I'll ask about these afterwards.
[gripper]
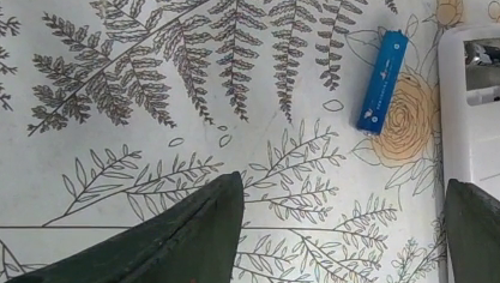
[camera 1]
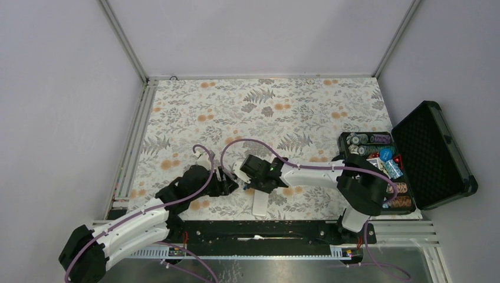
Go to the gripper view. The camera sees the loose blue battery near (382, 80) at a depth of 19.8 centimeters.
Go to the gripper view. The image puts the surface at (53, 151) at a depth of 16.1 centimeters.
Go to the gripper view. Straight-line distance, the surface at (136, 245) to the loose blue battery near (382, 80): 13.0 centimeters.
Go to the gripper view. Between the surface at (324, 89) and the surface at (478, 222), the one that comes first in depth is the surface at (478, 222).
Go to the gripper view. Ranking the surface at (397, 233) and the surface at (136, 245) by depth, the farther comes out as the surface at (397, 233).
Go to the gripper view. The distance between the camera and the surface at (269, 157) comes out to 19.0 centimeters.
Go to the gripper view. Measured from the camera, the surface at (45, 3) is 15.6 centimeters away.
